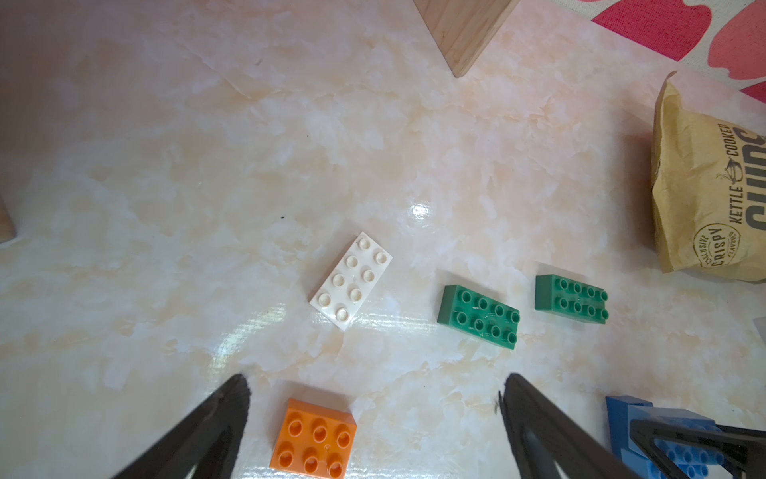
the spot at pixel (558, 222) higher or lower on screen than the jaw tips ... higher
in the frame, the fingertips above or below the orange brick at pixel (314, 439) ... above
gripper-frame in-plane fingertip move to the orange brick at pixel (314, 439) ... 4 centimetres left and 10 centimetres down
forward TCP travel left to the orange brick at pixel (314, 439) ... 4 centimetres
